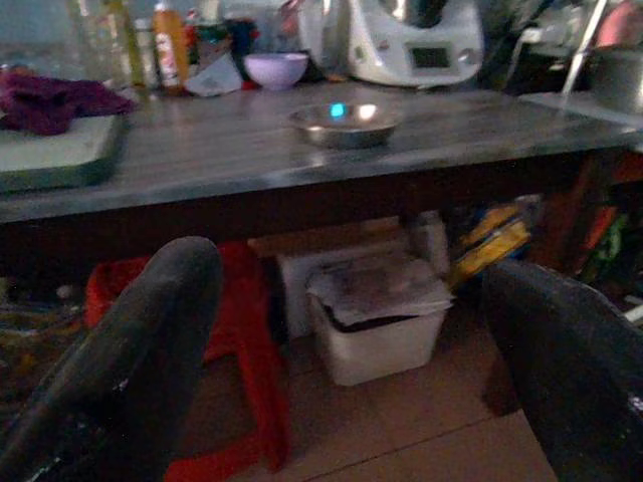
The picture puts the white bin at 378,321 at a depth of 96.8 cm.
The depth of the spot at 482,232 minus the depth of the spot at 315,139 comes out to 53.7 cm.
The spot at 613,217 is at a depth of 116.2 cm.
Between the spot at 53,328 and the spot at 567,71, the one lying at greater depth is the spot at 567,71.
